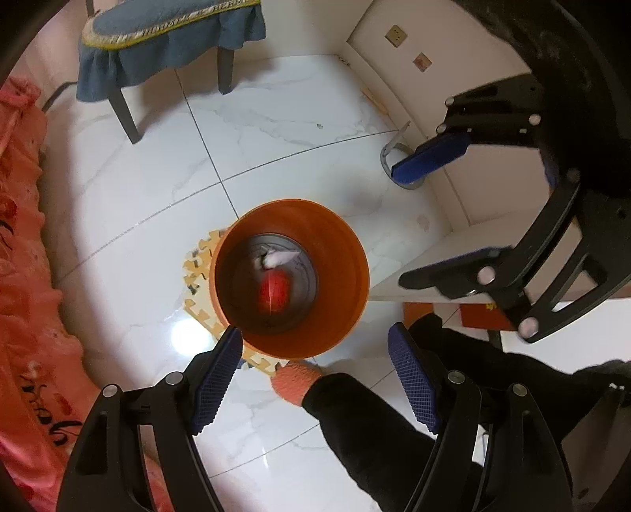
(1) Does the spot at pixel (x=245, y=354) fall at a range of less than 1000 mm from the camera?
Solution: yes
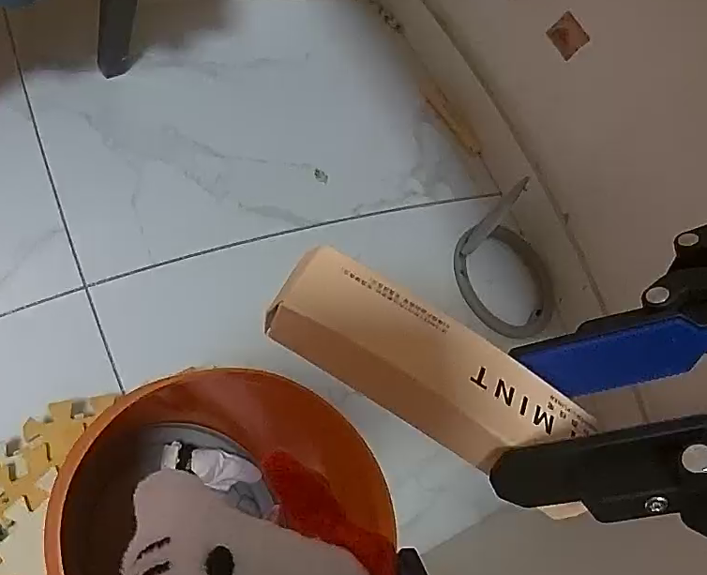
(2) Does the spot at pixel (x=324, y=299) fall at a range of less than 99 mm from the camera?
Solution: no
